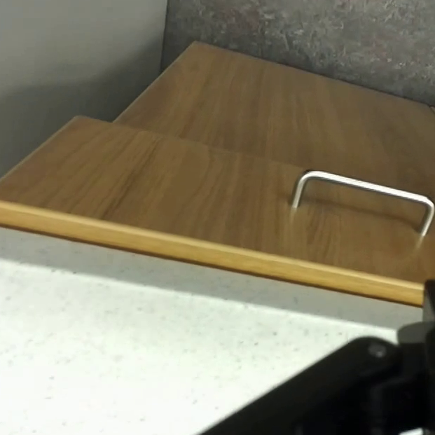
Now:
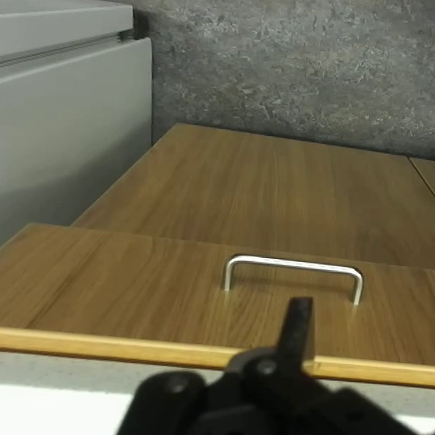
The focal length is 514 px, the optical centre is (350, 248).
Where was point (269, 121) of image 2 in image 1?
[287, 52]
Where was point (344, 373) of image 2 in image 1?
[421, 300]
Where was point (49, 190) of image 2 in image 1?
[71, 92]
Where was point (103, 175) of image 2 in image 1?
[118, 86]
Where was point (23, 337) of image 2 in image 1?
[98, 228]
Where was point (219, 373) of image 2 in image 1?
[300, 286]
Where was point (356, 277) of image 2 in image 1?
[429, 208]
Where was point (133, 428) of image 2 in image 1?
on the gripper
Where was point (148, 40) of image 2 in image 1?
out of view
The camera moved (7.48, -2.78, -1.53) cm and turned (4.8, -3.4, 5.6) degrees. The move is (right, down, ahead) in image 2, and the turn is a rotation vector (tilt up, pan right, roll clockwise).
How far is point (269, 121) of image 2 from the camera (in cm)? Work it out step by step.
Same point in image 1: (287, 52)
Lens distortion: small
With the camera's turn undone = (287, 52) rotated by (-4.8, 3.4, -5.6) degrees = (303, 106)
Parallax in x = 303 − 269 = 34 px
Pixels from centre = 303 − 350 = -47 px
Depth = (focal length × move right − pixels from centre × move ahead) / parallax = (514 × 7.48 − (-47) × (-1.53)) / 34 = (3844.72 − 71.91) / 34 = 3772.81 / 34 = 111.0 cm
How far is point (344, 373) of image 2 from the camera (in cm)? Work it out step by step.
Same point in image 1: (421, 300)
Lens distortion: small
With the camera's turn undone = (421, 300) rotated by (-4.8, 3.4, -5.6) degrees = (460, 336)
Parallax in x = 460 − 344 = 116 px
Pixels from centre = 460 − 350 = 110 px
Depth = (focal length × move right − pixels from centre × move ahead) / parallax = (514 × 7.48 − 110 × (-1.53)) / 116 = (3844.72 − (-168.3)) / 116 = 4013.02 / 116 = 34.6 cm
